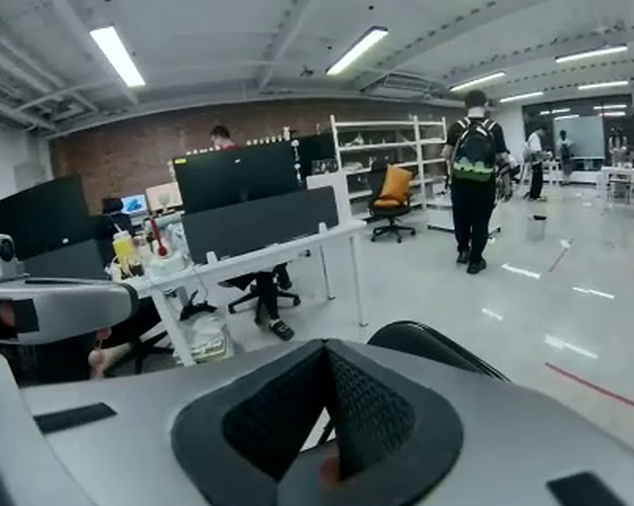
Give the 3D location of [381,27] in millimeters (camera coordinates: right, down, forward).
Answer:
(646, -2286, 1738)

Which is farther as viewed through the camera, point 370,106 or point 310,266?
point 370,106

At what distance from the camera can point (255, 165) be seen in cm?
115.6

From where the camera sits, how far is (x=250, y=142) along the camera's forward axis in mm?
3682

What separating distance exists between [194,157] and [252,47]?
2.49 metres

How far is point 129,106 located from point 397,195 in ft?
13.99

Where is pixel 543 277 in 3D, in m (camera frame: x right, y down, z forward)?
(2.001, 0.280, 1.624)

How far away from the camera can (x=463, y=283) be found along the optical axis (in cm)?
190.1

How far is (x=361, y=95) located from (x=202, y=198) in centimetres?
435.5

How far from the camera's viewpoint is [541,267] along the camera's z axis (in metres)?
1.76

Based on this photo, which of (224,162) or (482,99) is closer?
(224,162)

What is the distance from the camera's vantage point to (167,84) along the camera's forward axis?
264.6 cm

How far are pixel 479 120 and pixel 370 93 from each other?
328.1 centimetres

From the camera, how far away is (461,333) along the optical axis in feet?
4.54

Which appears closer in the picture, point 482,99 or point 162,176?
point 482,99

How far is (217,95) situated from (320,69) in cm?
174.3

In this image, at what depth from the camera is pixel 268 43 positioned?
89.47 inches

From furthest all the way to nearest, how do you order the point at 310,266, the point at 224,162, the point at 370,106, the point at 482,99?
1. the point at 370,106
2. the point at 310,266
3. the point at 482,99
4. the point at 224,162

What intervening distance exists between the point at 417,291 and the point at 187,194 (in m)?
1.85

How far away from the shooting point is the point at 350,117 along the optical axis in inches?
165.95

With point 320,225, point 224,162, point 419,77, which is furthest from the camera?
point 419,77

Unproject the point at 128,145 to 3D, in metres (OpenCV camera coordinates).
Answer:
(-2.928, -1.559, 2.882)

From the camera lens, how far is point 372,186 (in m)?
3.40
